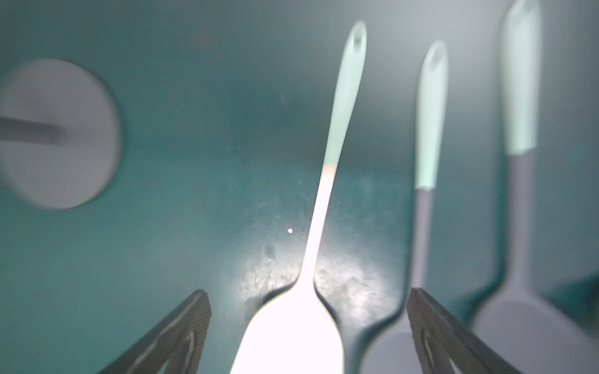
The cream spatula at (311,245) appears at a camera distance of 20.2cm.
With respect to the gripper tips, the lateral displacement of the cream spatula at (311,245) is 0.3cm to the right.
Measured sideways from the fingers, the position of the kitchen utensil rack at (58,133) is 26.0cm to the left.
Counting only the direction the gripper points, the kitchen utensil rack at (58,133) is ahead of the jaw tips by 15.1cm.
